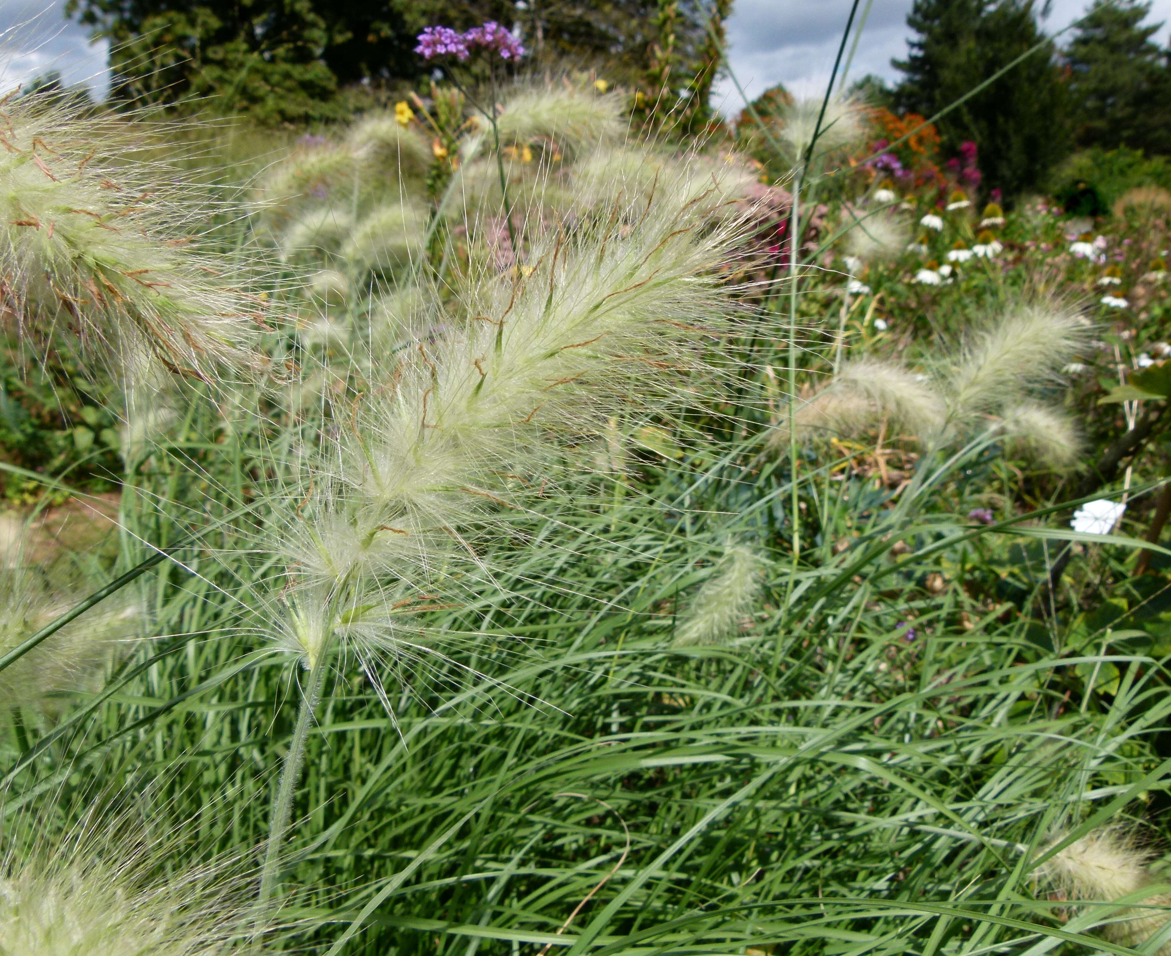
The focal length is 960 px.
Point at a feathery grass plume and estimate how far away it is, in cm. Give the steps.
Position in the image: (482, 441)
Endpoints: (260, 897), (688, 213)
Apparent span = sqrt((688 - 260)**2 + (897 - 213)**2) = 807 px
True span ~ 17.2 cm
Depth = focal length * true span / apparent span = 960 * 17.2 / 807 = 20.5 cm
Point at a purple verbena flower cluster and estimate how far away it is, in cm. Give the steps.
Position in the image: (469, 42)
Endpoints: (419, 42), (519, 42)
Apparent span = 519 - 419 = 100 px
True span ~ 5.1 cm
Depth = focal length * true span / apparent span = 960 * 5.1 / 100 = 49.0 cm
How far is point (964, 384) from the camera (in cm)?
36.8
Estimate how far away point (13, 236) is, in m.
0.195
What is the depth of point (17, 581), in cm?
22.9
